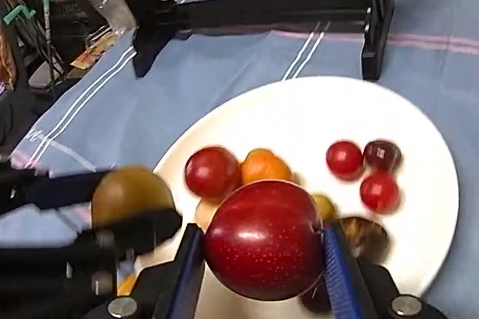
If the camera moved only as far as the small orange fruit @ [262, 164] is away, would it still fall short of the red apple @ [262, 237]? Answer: no
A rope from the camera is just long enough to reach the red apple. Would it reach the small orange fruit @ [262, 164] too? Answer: no
